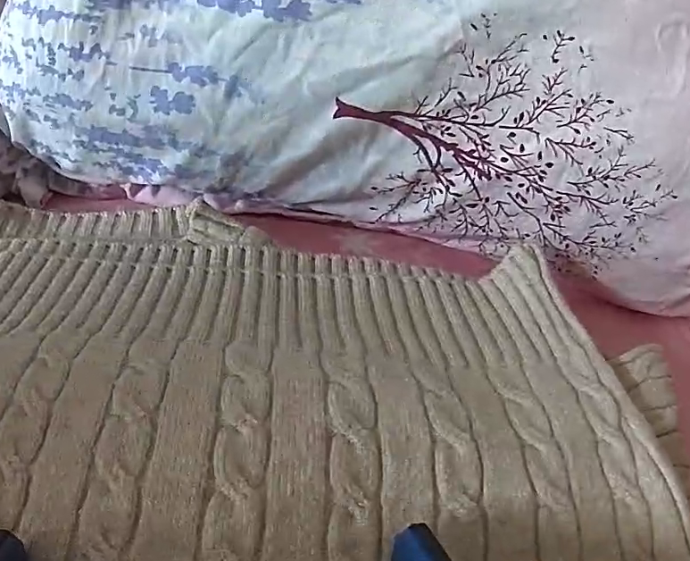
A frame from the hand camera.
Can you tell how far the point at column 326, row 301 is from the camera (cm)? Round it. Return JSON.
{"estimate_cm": 19}

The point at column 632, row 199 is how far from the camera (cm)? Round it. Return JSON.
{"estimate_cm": 21}

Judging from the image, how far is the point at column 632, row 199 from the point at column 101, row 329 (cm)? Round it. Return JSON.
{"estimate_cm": 21}

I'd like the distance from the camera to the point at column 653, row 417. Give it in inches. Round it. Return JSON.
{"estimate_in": 6}

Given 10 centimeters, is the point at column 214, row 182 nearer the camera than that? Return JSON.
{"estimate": false}

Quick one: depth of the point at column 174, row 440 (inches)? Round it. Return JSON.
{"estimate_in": 5}

